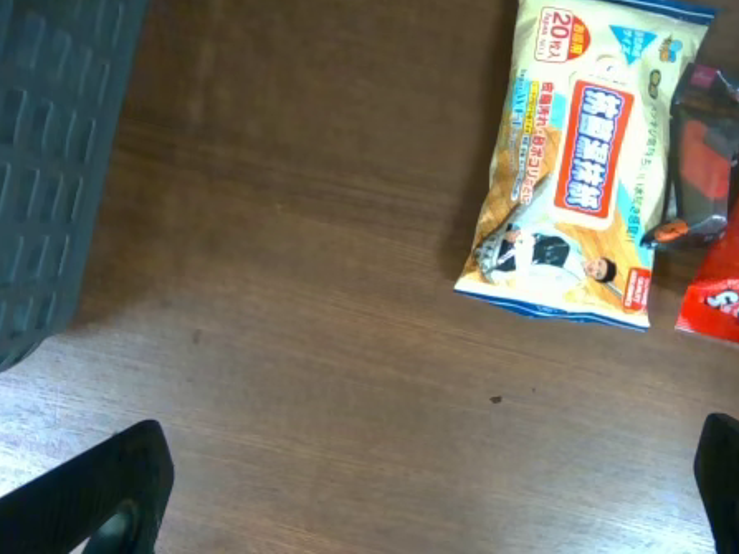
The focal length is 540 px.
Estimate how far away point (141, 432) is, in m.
0.09
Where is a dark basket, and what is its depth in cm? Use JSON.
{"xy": [23, 23], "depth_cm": 25.0}
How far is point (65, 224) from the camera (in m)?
0.33
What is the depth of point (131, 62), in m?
0.37
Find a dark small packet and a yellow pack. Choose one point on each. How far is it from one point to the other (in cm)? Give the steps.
Dark small packet: at (731, 109), depth ≈ 35.8 cm
Yellow pack: at (559, 263), depth ≈ 34.9 cm
Offset across the image ≈ 15.7 cm
Depth offset = 35.8 - 34.9 = 0.9 cm
Distance = √(offset across the image² + depth offset²) = √(15.7² + 0.9²) = 15.7 cm
